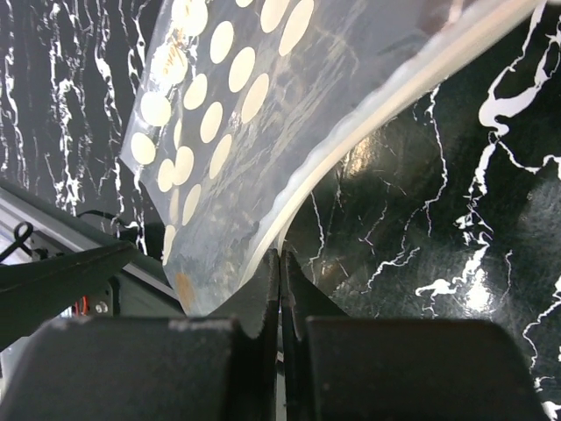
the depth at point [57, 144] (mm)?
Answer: 412mm.
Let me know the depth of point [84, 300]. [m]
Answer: 0.416m.
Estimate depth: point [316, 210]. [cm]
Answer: 23.5cm.
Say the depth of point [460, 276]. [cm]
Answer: 19.3cm.
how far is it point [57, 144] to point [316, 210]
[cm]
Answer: 35.5cm.
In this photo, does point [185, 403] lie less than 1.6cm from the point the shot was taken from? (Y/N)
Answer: N.
